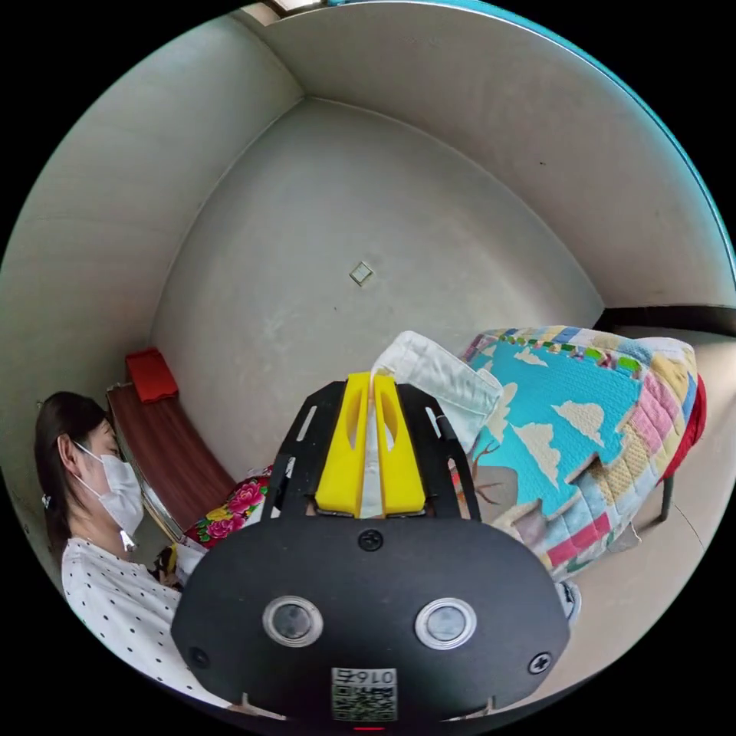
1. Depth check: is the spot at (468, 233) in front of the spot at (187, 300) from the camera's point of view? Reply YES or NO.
YES.
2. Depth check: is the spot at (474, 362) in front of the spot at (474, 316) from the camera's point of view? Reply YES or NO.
YES.
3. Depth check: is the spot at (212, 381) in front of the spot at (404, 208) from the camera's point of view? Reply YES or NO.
NO.
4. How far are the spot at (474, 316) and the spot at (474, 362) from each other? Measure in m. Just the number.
0.51
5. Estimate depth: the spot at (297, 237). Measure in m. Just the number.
1.43
